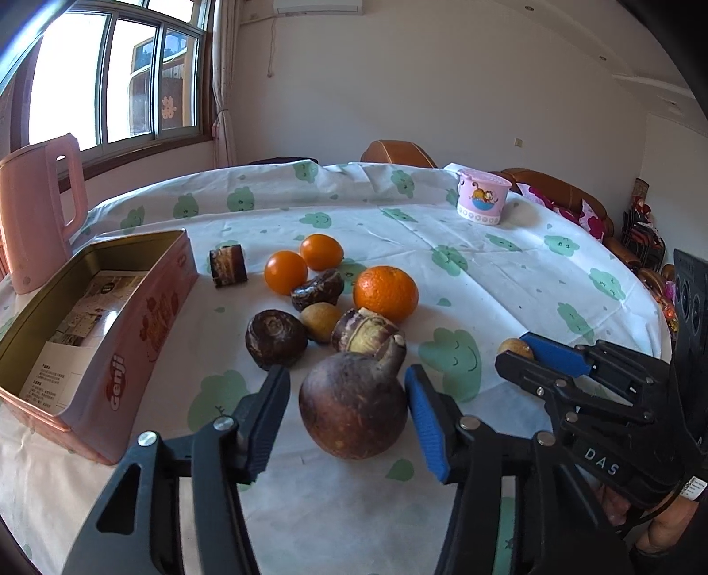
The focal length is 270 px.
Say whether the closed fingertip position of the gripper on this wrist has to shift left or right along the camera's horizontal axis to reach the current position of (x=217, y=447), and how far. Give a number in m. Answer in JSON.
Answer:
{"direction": "left", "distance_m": 0.036}

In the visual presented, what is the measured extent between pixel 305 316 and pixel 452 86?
2.780 m

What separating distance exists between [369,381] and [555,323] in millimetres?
220

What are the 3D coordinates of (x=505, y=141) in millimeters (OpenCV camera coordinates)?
(1631, -1647, 2047)

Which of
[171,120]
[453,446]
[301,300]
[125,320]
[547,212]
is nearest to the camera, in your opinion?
[453,446]

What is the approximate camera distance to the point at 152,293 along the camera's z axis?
150mm

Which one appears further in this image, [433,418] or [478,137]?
[478,137]

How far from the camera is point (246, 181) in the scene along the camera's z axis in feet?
1.259

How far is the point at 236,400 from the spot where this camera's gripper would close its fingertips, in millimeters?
63

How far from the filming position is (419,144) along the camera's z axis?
2166 mm

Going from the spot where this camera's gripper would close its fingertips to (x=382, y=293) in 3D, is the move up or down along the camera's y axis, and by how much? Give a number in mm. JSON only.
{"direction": "up", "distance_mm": 41}

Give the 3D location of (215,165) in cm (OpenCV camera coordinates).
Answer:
(-112.8, -118.8, 192.0)

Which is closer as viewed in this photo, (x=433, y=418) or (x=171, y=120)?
(x=433, y=418)

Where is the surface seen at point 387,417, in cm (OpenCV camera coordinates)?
(1.6, 4.4, 9.6)

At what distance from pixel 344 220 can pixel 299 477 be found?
0.322 meters

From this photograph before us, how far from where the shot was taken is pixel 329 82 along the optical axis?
181.1cm

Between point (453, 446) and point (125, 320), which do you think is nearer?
point (453, 446)

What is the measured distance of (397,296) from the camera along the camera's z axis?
0.579 ft

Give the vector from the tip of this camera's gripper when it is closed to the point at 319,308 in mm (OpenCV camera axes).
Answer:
(-17, -31, 40)

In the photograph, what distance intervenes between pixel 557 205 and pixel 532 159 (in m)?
0.603

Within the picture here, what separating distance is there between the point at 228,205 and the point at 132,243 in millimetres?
193

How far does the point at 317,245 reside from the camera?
0.779 feet

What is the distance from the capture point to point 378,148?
4.657ft

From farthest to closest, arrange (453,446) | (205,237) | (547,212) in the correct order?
1. (547,212)
2. (205,237)
3. (453,446)

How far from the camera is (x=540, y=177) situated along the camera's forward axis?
201.1 centimetres

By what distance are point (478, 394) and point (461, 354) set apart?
0.034 meters

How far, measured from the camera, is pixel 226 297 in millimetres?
207
